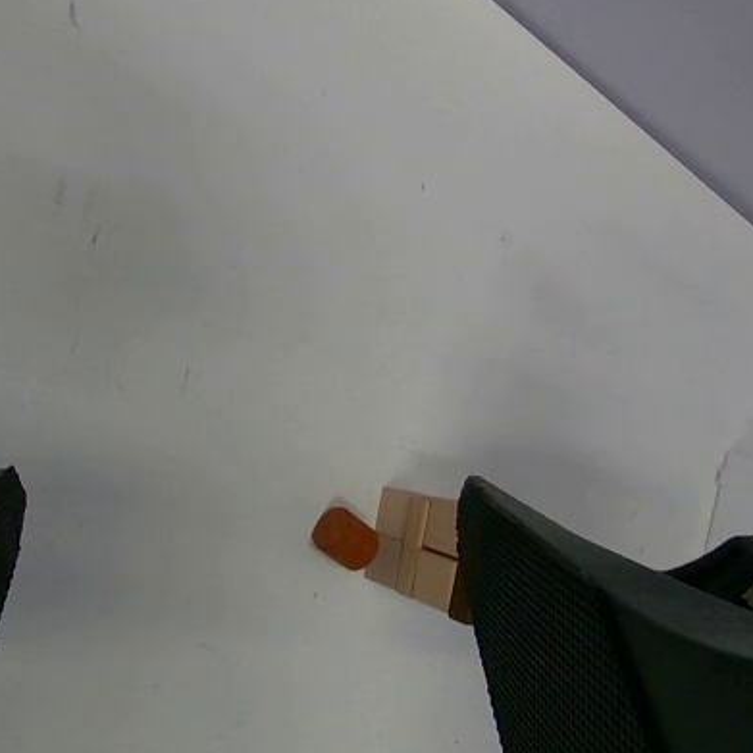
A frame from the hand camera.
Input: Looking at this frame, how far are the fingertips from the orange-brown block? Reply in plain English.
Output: Distance from the fingertips to the orange-brown block: 30.8 cm.
